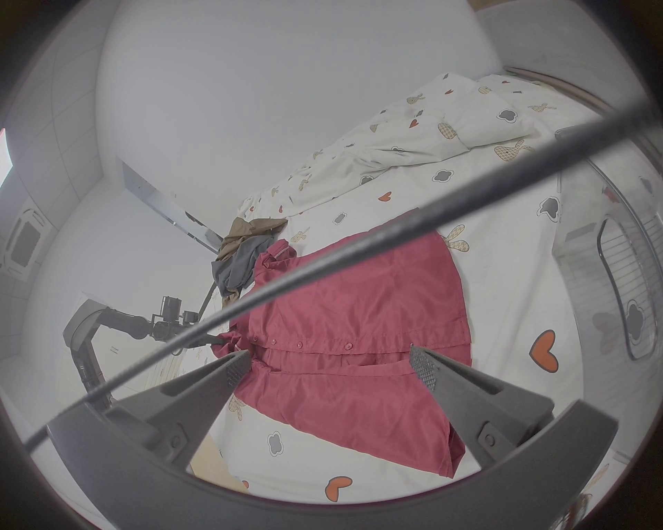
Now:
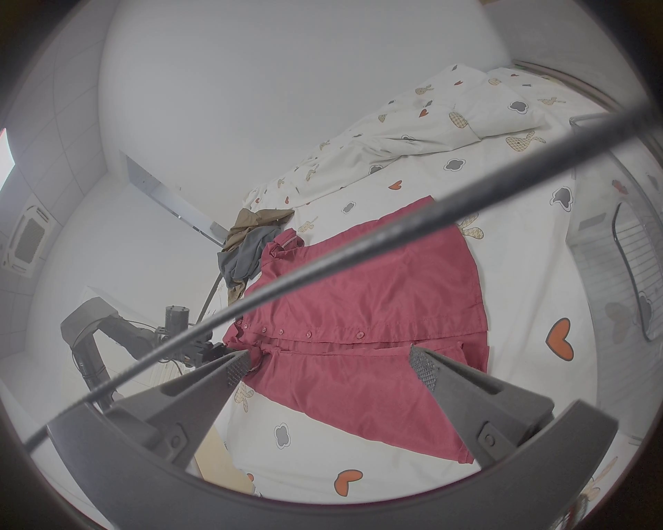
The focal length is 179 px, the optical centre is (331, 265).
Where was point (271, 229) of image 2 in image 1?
[265, 239]
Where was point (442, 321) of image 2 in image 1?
[426, 333]
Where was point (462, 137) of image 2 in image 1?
[450, 148]
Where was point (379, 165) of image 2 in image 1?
[370, 175]
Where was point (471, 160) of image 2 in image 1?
[459, 170]
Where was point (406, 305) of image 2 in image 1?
[392, 317]
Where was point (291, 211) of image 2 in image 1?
[284, 221]
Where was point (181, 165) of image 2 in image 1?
[176, 172]
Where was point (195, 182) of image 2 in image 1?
[190, 189]
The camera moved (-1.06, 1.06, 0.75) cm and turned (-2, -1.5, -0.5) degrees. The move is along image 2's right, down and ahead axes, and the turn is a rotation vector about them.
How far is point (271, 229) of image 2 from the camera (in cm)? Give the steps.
In image 1: (265, 239)
Lens distortion: small
With the camera's turn undone = (265, 239) rotated by (2, 1.5, 0.5) degrees = (270, 232)
Parallax in y = 232 - 229 = 3 px, too small to triangulate
Depth by eye: about 69.5 cm
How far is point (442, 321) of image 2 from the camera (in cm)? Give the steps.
In image 1: (426, 333)
Lens distortion: too large to triangulate
Depth by eye: about 18.1 cm
